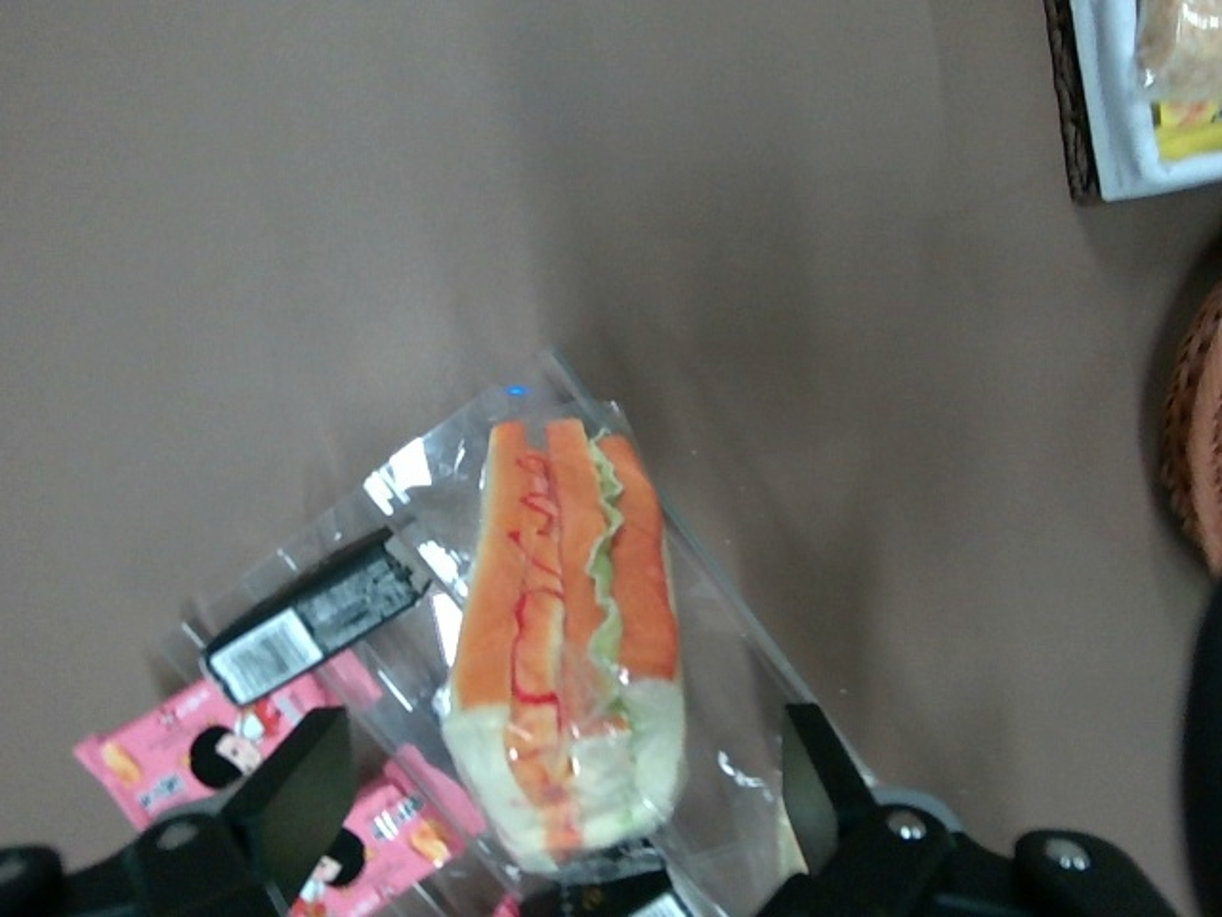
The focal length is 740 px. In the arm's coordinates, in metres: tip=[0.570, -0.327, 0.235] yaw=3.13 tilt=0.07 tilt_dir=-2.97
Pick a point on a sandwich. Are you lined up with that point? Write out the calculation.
Sandwich: at (564, 640)
Going straight down, the gripper lands at: (573, 712)
Error right in the picture: about -0.001 m
Error up in the picture: about 0.016 m
Picture right, in the arm's axes = (cos(yaw), sin(yaw)) = (cos(3.13), sin(3.13)) = (-1.000, 0.012)
Picture up, in the arm's axes = (-sin(yaw), cos(yaw)) = (-0.012, -1.000)
Move = error right * picture right + error up * picture up = -0.001 * (-1.000, 0.012) + 0.016 * (-0.012, -1.000) = (0.001, -0.016) m
Target = tip + move = (0.570, -0.327) + (0.001, -0.016) = (0.571, -0.343) m
Length of the move = sqrt(0.001^2 + (-0.016)^2) = 0.016 m
Lined up (within 0.02 m)? 0.016 < 0.02, so yes
